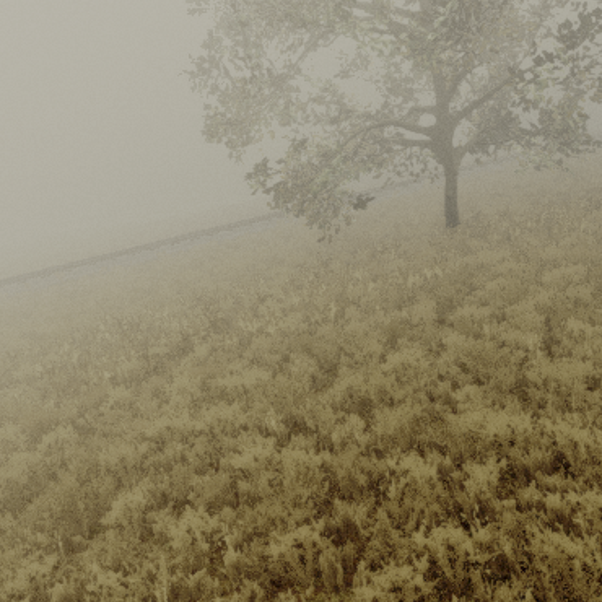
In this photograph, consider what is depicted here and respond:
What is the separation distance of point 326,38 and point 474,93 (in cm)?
671

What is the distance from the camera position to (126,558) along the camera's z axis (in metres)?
5.29

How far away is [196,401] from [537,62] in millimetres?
11410

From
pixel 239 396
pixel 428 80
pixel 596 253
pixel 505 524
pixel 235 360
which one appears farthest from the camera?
pixel 428 80

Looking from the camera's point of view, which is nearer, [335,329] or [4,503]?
[4,503]

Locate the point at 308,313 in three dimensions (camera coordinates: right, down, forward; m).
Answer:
(0.14, 0.23, 11.08)

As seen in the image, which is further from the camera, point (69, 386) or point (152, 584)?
point (69, 386)

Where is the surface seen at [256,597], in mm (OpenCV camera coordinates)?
(-400, 2574, 4702)

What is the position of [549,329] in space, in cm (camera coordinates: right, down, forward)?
(426, 46, 915)

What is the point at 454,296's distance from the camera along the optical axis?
10.5 meters

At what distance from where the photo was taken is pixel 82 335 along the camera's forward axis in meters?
12.8

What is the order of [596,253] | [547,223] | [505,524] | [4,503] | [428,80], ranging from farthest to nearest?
[428,80]
[547,223]
[596,253]
[4,503]
[505,524]

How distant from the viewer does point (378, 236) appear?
771 inches

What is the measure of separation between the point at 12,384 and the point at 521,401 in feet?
32.4

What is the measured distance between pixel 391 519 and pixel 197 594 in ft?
6.22

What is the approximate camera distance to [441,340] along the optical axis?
30.3ft

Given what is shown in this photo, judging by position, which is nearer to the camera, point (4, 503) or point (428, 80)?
point (4, 503)

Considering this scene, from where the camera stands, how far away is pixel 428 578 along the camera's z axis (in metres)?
4.52

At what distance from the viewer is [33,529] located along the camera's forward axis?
612cm

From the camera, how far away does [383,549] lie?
4.66 m

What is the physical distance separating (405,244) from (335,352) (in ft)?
23.5

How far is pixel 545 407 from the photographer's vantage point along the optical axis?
6627 millimetres
